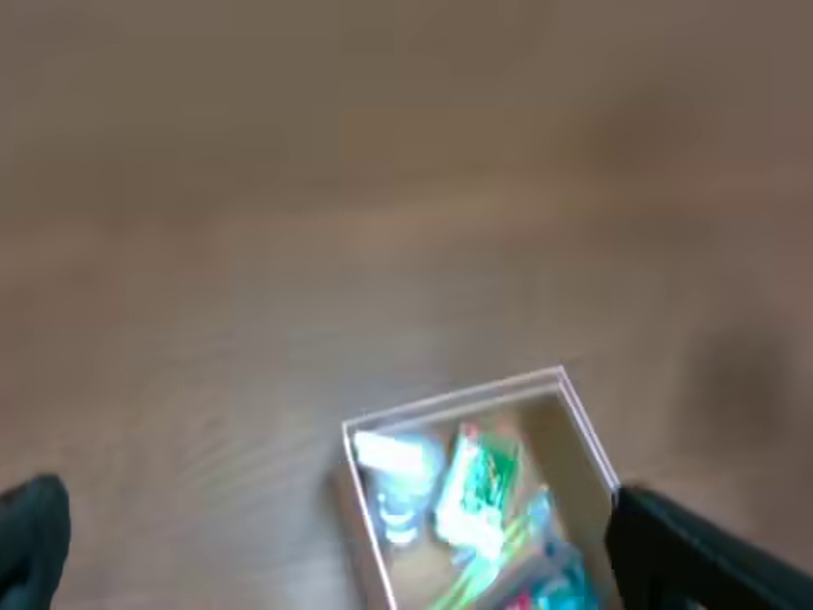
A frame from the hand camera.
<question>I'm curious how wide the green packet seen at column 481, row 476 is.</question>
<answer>2.2 inches</answer>
